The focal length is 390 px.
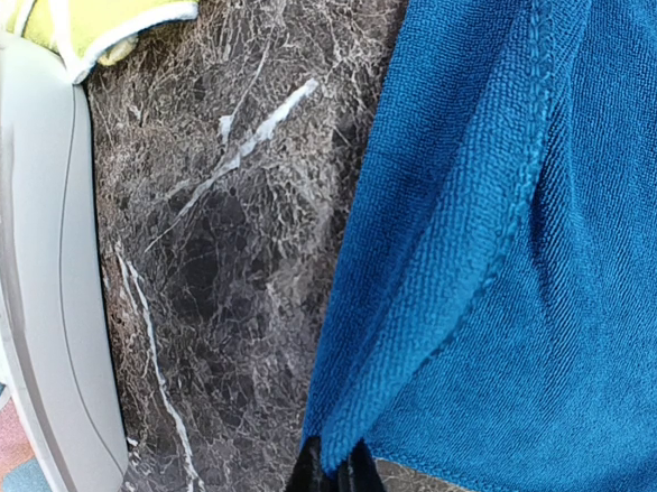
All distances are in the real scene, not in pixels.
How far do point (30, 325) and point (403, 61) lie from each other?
183 millimetres

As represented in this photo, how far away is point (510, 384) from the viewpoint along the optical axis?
0.413 ft

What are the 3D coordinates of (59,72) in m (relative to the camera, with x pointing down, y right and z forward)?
(-0.085, -0.131, 0.142)

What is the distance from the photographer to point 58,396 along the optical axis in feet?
0.492

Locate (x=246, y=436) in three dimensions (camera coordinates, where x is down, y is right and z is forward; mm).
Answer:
(101, -43, 183)

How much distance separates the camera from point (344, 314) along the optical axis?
0.416ft

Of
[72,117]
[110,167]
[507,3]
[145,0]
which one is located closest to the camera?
[507,3]

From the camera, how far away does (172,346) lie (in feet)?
0.609

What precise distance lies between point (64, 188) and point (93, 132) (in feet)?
0.139

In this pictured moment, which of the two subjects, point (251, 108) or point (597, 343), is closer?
point (597, 343)

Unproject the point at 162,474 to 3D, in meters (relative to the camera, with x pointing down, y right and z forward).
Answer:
(0.166, -0.121, 0.228)

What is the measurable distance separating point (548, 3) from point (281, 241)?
0.126 metres

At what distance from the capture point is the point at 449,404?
0.136 metres

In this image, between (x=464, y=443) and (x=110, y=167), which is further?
(x=110, y=167)

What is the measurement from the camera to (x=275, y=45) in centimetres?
13.2

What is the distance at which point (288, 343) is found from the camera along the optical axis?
0.159 meters

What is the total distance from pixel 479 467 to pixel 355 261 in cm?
10.7

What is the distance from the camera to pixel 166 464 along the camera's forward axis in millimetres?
221

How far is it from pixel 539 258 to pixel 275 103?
0.356 ft

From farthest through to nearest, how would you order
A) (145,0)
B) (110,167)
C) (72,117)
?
(110,167) > (72,117) > (145,0)

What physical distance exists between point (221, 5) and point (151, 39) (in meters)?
0.041

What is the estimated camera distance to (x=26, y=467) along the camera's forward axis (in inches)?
6.04

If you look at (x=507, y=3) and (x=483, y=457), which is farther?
(x=483, y=457)
